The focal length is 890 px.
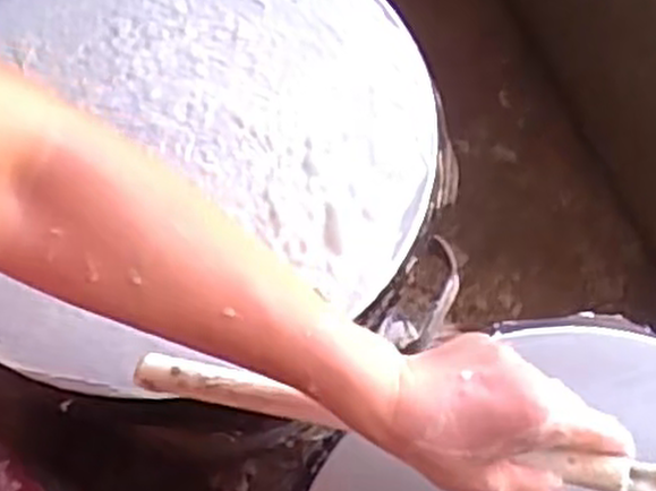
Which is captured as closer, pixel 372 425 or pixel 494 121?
pixel 372 425

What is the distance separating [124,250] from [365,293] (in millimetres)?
235

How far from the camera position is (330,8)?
2.214 feet

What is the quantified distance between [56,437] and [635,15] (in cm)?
107.5

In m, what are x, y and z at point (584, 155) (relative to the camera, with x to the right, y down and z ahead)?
(0.439, -0.156, 1.518)

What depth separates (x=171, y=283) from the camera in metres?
0.395

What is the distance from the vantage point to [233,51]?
0.645m

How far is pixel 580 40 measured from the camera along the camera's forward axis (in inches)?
62.69

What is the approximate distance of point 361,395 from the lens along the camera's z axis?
429 mm

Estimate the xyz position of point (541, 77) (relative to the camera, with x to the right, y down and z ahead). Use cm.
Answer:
(40.6, -32.2, 167.7)

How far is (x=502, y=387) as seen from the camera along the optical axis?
0.448 meters

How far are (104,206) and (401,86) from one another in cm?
32.1

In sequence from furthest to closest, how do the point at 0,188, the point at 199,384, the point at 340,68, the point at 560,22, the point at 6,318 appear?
1. the point at 560,22
2. the point at 340,68
3. the point at 6,318
4. the point at 199,384
5. the point at 0,188

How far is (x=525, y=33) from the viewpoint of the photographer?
1.737 metres

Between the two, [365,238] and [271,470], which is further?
[271,470]

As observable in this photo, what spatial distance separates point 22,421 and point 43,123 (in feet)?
2.963

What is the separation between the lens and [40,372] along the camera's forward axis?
0.562 meters

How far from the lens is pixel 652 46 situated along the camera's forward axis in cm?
139.1

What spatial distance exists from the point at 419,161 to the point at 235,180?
13.0cm

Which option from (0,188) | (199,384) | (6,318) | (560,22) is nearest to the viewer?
(0,188)

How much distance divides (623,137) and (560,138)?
4.15 inches

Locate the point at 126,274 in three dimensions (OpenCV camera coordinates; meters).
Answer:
(-0.088, 0.012, 0.388)

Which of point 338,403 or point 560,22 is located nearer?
point 338,403
